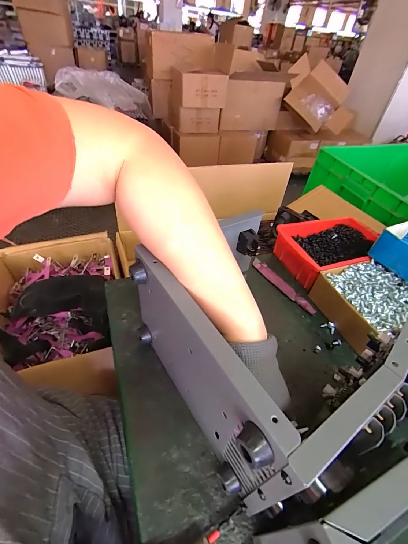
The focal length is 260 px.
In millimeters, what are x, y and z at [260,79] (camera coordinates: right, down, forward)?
(455, -1545, 2119)

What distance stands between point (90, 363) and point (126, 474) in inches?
7.49

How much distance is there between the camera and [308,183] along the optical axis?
104.4 centimetres

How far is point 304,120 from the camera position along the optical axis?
243.5 cm

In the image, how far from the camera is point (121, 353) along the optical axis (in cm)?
34.4

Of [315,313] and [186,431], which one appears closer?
[186,431]

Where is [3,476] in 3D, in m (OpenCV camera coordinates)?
(-0.150, 0.152, 0.196)

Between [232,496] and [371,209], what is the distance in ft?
2.897

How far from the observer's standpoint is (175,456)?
0.873 ft

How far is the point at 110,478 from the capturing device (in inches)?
13.96

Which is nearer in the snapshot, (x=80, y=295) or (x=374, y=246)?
(x=374, y=246)

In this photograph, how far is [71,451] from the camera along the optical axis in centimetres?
30.0

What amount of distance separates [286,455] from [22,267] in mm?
792

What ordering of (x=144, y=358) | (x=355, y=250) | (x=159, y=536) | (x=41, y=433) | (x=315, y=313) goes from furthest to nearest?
(x=355, y=250) → (x=315, y=313) → (x=144, y=358) → (x=41, y=433) → (x=159, y=536)

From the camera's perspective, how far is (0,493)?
7.44 inches

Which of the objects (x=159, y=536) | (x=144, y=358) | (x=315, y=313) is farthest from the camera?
(x=315, y=313)

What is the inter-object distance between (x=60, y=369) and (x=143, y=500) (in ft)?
0.973

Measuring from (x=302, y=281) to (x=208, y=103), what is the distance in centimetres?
209.1

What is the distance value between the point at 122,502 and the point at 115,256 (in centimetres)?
57.7

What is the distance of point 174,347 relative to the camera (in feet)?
0.881

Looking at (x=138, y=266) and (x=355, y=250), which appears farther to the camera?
(x=355, y=250)

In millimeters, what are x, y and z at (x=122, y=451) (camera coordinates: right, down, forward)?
(-118, 260, 380)

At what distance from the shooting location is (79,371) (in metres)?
0.470
